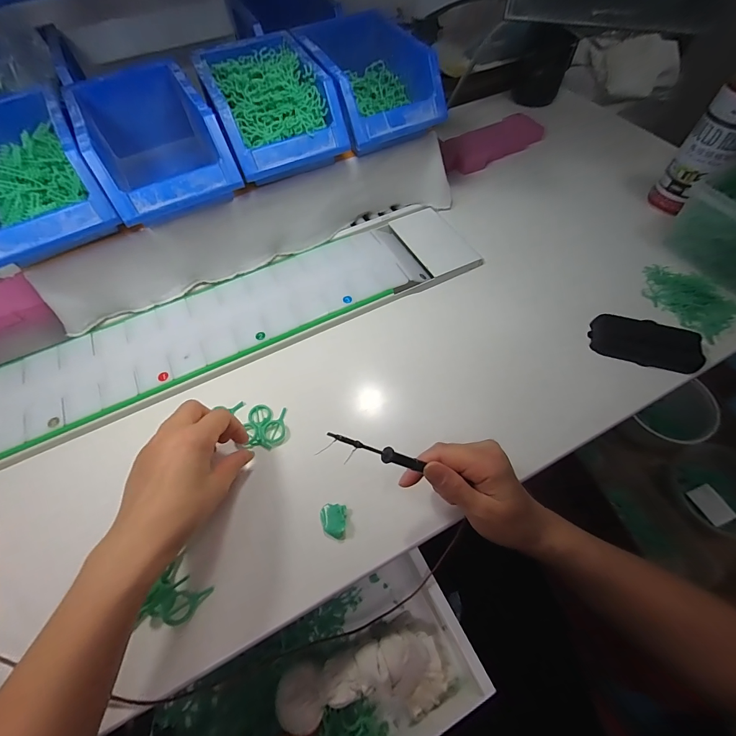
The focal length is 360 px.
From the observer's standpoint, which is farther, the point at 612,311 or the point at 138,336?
the point at 612,311

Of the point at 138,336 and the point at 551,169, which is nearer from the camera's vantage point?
the point at 138,336

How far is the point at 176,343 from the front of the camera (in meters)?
0.422

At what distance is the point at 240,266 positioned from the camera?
1.575ft

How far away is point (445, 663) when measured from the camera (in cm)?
35.6

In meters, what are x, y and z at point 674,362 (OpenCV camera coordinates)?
(0.338, -0.006, 0.394)

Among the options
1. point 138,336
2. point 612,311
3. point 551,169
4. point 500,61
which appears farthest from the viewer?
point 500,61

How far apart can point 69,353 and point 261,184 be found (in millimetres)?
301

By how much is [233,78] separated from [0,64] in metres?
0.249

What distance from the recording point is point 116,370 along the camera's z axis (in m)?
0.408

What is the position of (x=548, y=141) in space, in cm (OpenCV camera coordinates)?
(31.6, -39.7, 62.8)

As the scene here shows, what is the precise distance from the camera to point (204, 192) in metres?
0.366

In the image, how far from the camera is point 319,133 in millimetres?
390

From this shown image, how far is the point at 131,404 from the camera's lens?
392 millimetres

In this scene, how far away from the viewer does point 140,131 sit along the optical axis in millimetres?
433

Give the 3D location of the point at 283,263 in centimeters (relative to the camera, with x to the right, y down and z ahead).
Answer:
(-11.4, -14.0, 48.0)

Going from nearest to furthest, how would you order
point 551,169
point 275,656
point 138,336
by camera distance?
1. point 275,656
2. point 138,336
3. point 551,169

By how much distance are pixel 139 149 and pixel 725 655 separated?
2.489ft

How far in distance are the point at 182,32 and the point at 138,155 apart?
0.822 ft

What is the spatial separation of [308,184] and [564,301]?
0.411 meters

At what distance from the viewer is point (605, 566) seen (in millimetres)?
280

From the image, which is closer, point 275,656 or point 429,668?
point 429,668

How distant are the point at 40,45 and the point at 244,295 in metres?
0.359
